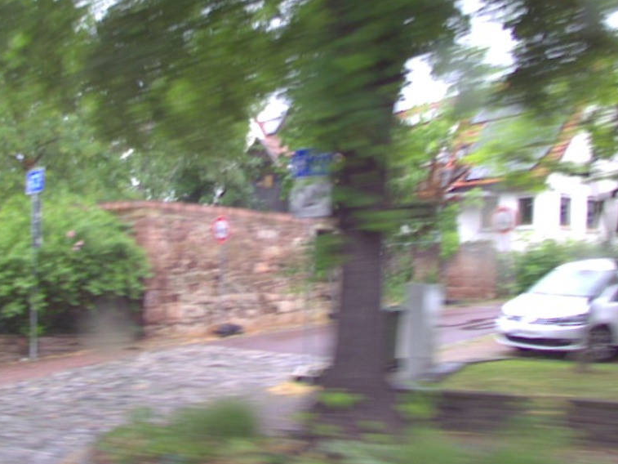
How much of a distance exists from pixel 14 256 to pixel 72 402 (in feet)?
17.1

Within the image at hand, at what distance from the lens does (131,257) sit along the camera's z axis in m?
17.5

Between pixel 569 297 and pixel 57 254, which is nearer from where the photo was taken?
pixel 569 297

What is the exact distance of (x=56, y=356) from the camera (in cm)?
1628

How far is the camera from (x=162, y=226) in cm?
1843

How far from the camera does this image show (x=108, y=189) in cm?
2366

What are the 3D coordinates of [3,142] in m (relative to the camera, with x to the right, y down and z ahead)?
(-7.74, -2.23, 19.97)

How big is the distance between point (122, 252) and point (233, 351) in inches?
134

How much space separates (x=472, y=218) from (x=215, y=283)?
17.8m

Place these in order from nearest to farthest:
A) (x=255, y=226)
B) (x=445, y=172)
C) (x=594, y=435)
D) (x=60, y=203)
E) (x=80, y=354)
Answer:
(x=594, y=435) < (x=80, y=354) < (x=60, y=203) < (x=255, y=226) < (x=445, y=172)

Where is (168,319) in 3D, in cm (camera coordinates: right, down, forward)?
(-326, 194, 1845)

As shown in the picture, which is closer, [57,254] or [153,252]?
[57,254]

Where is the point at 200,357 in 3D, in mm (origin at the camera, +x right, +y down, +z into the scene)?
(-2119, 2353, 15472)

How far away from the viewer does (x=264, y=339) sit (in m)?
18.3

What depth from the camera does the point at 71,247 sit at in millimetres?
16781

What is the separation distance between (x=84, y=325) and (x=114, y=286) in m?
1.40

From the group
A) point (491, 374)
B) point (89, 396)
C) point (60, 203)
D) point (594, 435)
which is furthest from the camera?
point (60, 203)

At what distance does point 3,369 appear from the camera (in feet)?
48.4

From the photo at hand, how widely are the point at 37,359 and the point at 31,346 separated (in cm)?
28

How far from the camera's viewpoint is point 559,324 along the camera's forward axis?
48.3ft

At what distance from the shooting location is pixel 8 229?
16508 mm

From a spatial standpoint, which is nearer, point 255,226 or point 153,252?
point 153,252

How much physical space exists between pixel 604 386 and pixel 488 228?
25372 millimetres
